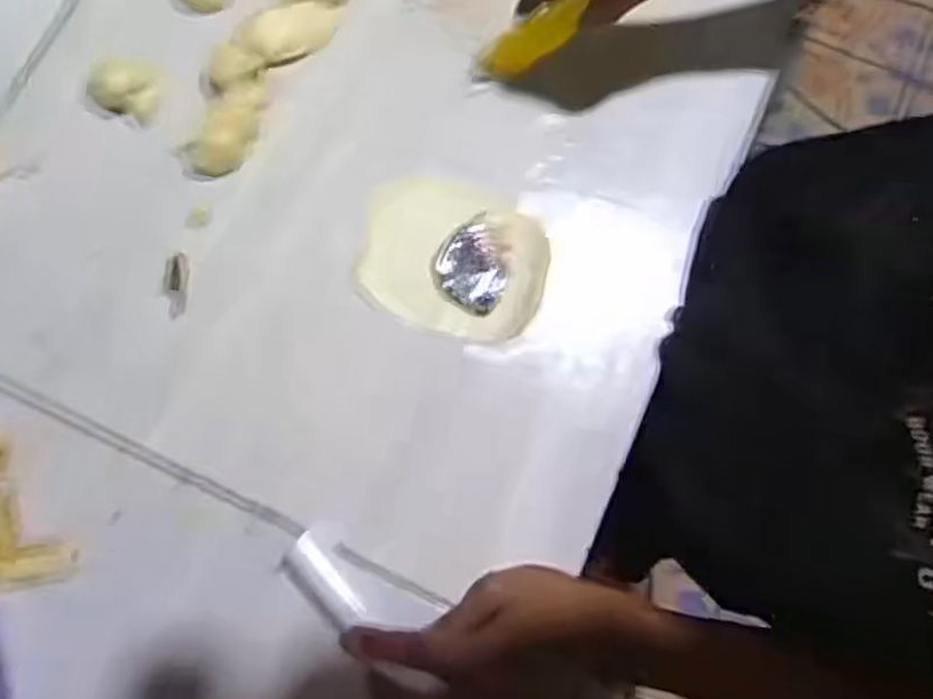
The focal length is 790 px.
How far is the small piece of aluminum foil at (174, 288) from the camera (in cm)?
53.1
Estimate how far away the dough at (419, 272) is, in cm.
53.4
